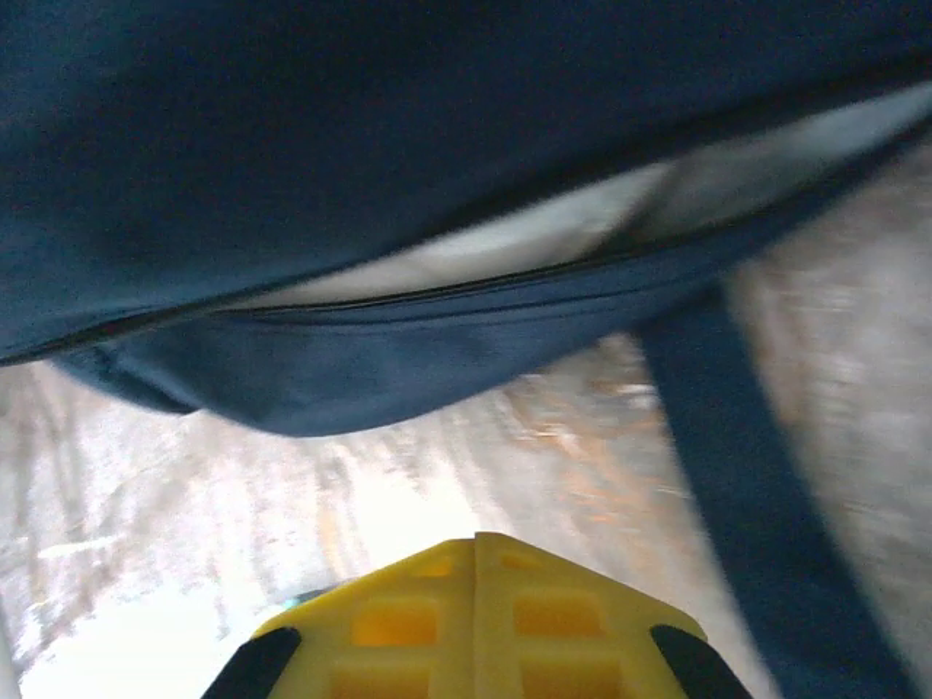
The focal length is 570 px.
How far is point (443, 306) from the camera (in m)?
0.131
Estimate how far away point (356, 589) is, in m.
0.074
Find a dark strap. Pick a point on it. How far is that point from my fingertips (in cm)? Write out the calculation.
Where the fingertips would meet: at (474, 565), depth ~ 9.4 cm
Dark strap: at (823, 647), depth ~ 11.3 cm
Ahead = object depth - fingertip depth = 11.3 - 9.4 = 1.9 cm
Right of the fingertips ~ 7.0 cm
Down from the fingertips ~ 2.4 cm
Straight-line distance = sqrt(ahead**2 + right**2 + down**2) = sqrt(1.9**2 + 7.0**2 + 2.4**2) = 7.6 cm
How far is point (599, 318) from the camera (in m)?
0.126
